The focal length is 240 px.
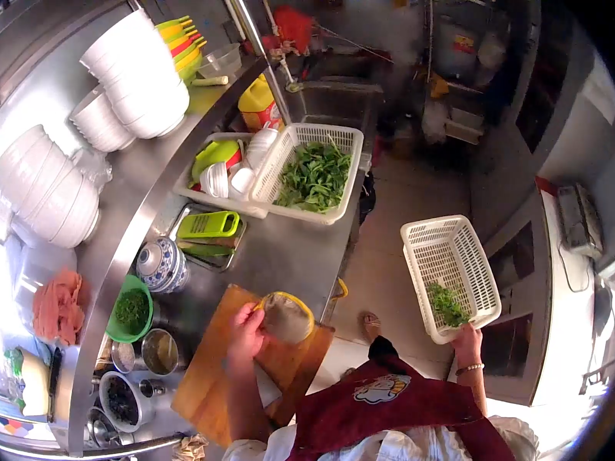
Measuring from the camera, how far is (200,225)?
78.9cm

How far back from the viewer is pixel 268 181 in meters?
0.69

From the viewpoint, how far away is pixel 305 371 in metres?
0.50

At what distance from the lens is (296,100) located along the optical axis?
1.23 meters

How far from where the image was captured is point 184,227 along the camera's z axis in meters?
0.81

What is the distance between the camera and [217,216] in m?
0.78

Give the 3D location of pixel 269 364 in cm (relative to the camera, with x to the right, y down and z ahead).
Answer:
(-9.4, 36.2, 55.7)

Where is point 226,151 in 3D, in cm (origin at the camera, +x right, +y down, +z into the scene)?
(-28.9, -28.5, 78.3)

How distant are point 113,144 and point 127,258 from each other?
344 mm

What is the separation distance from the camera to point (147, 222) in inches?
13.46

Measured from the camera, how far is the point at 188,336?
0.65 metres

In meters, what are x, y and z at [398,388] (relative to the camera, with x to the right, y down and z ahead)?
(0.143, 0.234, 0.277)

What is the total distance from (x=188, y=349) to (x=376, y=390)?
0.62 meters

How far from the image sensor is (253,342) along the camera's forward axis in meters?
0.41
